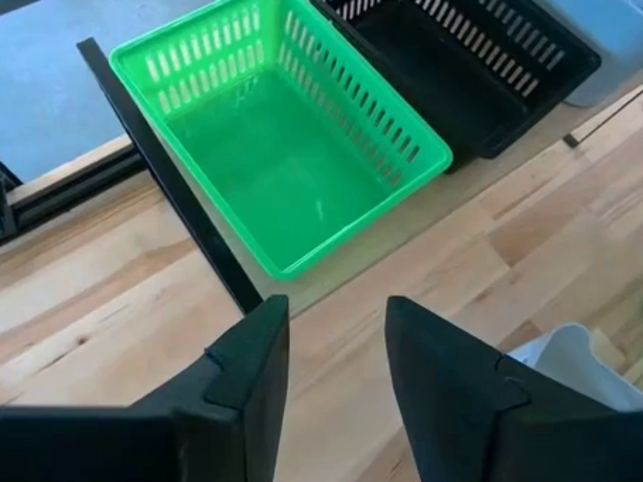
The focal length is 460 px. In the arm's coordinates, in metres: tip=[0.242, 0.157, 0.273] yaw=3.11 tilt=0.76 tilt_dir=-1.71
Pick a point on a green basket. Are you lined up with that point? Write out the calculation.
Green basket: at (279, 142)
Spot straight below the gripper: (284, 400)
Offset right in the image ≈ -0.013 m
Offset up in the image ≈ 0.153 m
Image right, in the arm's axes = (cos(yaw), sin(yaw)) = (cos(3.11), sin(3.11)) = (-1.000, 0.032)
Image up, in the arm's axes = (-sin(yaw), cos(yaw)) = (-0.032, -1.000)
Move = offset right * image right + offset up * image up = -0.013 * (-1.000, 0.032) + 0.153 * (-0.032, -1.000) = (0.008, -0.153) m
Goal = tip + move = (0.242, 0.157) + (0.008, -0.153) = (0.250, 0.004) m
Length of the move = sqrt(0.008^2 + (-0.153)^2) = 0.153 m
Lined up (within 0.02 m)? 0.153 >= 0.02, so no
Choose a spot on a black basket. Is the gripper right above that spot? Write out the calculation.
Black basket: at (469, 37)
Spot straight below the gripper: (284, 400)
Offset right in the image ≈ 0.122 m
Offset up in the image ≈ 0.236 m
Image right, in the arm's axes = (cos(yaw), sin(yaw)) = (cos(3.11), sin(3.11)) = (-1.000, 0.032)
Image up, in the arm's axes = (-sin(yaw), cos(yaw)) = (-0.032, -1.000)
Move = offset right * image right + offset up * image up = 0.122 * (-1.000, 0.032) + 0.236 * (-0.032, -1.000) = (-0.130, -0.232) m
Goal = tip + move = (0.242, 0.157) + (-0.130, -0.232) = (0.112, -0.075) m
Length of the move = sqrt((-0.130)^2 + (-0.232)^2) = 0.266 m
Lined up (within 0.02 m)? 0.266 >= 0.02, so no
